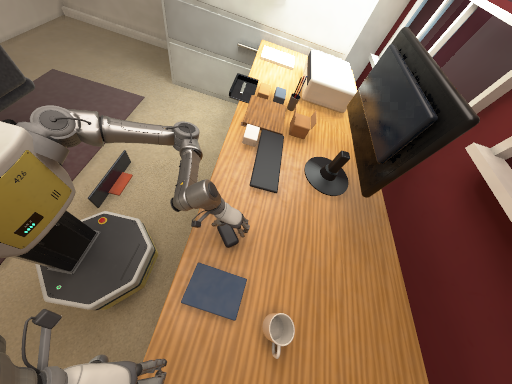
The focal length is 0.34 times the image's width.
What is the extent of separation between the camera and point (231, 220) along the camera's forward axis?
66.3cm

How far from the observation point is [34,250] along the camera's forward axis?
803 mm

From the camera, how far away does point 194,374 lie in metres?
0.578

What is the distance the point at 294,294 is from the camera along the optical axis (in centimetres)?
76.0

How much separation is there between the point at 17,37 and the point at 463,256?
4677 mm

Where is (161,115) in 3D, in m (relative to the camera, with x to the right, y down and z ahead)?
(-1.061, -0.859, 2.150)

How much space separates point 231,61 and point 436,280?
2614 mm

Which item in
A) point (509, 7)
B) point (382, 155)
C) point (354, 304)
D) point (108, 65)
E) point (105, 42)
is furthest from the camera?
point (105, 42)

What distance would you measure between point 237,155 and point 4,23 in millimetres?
3362

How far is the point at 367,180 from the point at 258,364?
748mm

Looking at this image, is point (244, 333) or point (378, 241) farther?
point (378, 241)

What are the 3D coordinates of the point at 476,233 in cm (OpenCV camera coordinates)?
(119.6, 22.5, 103.9)

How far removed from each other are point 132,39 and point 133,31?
101 mm

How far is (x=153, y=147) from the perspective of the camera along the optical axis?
75.08 inches

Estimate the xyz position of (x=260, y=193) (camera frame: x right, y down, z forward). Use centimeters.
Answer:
(2.3, 0.8, 96.8)

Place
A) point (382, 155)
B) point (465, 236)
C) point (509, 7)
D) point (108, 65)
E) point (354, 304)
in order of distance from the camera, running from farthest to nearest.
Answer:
point (108, 65) > point (509, 7) > point (465, 236) > point (354, 304) > point (382, 155)

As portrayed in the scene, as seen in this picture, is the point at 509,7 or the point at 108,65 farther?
the point at 108,65

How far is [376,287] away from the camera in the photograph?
0.855 meters

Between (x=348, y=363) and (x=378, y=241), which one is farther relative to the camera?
(x=378, y=241)

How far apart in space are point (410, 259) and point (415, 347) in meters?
0.761

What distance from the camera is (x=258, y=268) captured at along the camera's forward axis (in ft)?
2.556

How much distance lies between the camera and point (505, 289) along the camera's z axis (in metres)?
0.885

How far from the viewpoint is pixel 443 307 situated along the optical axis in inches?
43.13
